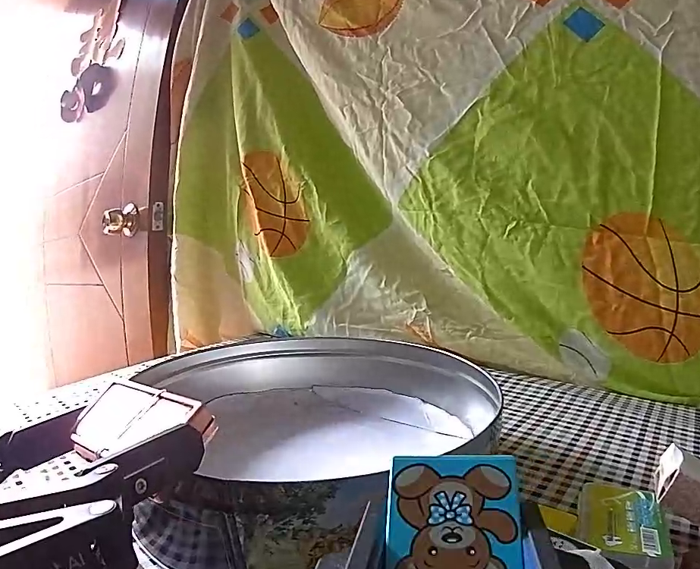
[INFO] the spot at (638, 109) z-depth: 40.6 cm
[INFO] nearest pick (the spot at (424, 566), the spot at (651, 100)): The spot at (424, 566)
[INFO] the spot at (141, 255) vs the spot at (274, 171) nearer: The spot at (274, 171)
